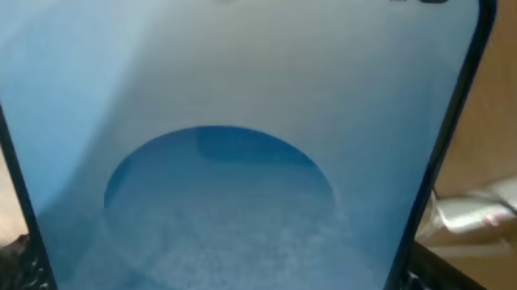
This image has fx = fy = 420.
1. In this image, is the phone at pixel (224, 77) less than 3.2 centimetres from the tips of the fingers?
No
